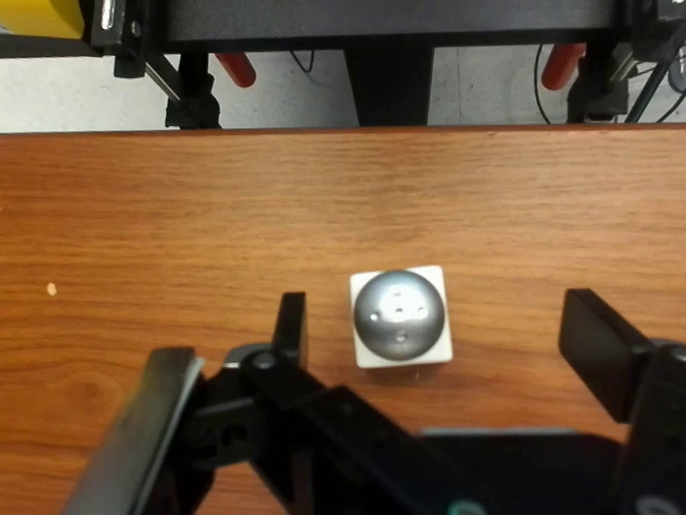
1. Could you estimate how far point [96, 187] is from the camera? Round it.
0.24 m
2. Please determine whether point [391, 209] is closer to the camera than the spot near [399, 315].
no
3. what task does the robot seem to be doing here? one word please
grasping
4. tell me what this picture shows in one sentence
a black gripper is open over a wooden table, with a shiny silver dome on a white square base sitting between its fingers.
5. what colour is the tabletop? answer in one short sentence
the tabletop is a warm brown wood colour.
6. Range to point [667, 254]? Round it.
0.21 m
